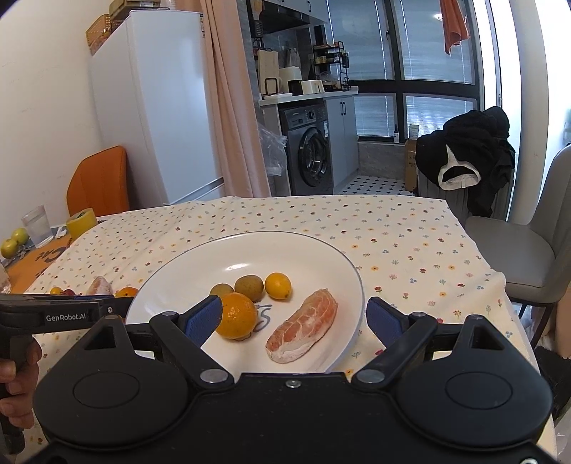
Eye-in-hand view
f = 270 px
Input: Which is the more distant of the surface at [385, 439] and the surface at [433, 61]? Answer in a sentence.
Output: Of the surface at [385, 439] and the surface at [433, 61], the more remote from the camera is the surface at [433, 61].
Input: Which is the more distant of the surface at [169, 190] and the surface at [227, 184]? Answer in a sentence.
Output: Of the surface at [169, 190] and the surface at [227, 184], the more remote from the camera is the surface at [227, 184].
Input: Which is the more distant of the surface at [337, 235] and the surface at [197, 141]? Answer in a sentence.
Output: Of the surface at [337, 235] and the surface at [197, 141], the more remote from the camera is the surface at [197, 141].
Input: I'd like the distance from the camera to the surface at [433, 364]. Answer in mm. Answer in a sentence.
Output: In this image, the depth of the surface at [433, 364] is roughly 55 millimeters.
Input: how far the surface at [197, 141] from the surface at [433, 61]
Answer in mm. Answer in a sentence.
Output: The real-world distance between the surface at [197, 141] and the surface at [433, 61] is approximately 2218 millimeters.
